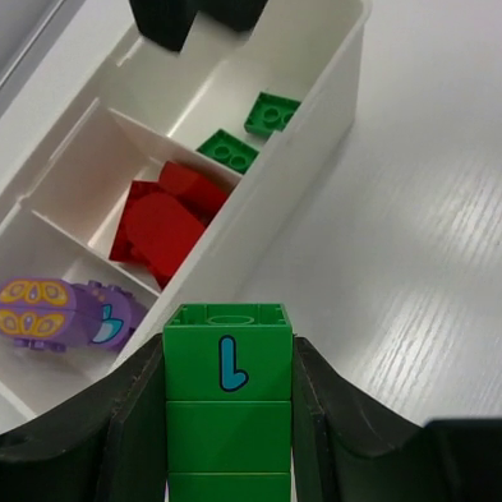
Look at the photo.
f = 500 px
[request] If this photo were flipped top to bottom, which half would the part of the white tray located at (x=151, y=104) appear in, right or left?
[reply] Left
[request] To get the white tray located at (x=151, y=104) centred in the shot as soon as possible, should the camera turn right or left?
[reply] Left
